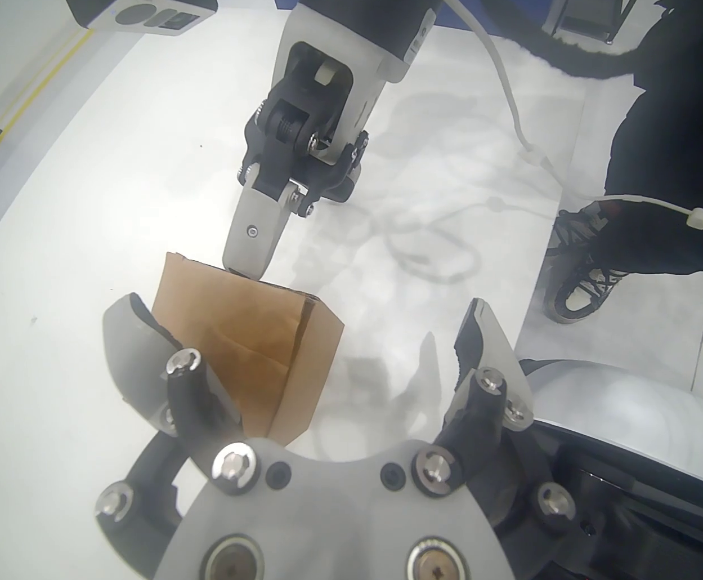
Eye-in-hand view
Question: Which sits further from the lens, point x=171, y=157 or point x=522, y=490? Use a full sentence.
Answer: Comparing how far point x=522, y=490 and point x=171, y=157 are from the camera, the farther is point x=171, y=157.

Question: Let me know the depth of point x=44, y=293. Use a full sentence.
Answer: The range from the camera to point x=44, y=293 is 25.5 centimetres.

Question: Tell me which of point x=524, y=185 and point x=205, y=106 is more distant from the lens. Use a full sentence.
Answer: Between point x=205, y=106 and point x=524, y=185, the one that lies farther from the camera is point x=205, y=106.

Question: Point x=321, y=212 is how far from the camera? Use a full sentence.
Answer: Point x=321, y=212 has a depth from the camera of 23.6 centimetres.

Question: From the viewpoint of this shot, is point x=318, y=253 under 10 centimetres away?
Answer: No

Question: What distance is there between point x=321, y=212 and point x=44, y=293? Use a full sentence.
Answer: The 3D distance between point x=321, y=212 and point x=44, y=293 comes to 31.4 centimetres.

